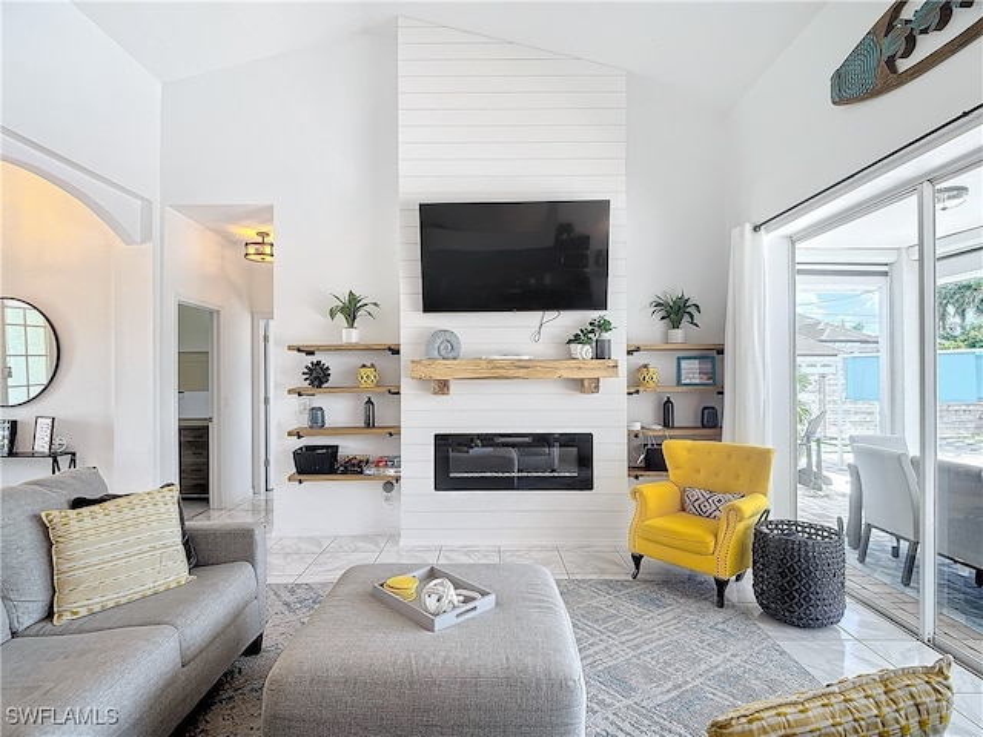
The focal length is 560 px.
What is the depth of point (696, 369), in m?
4.621
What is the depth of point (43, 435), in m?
4.488
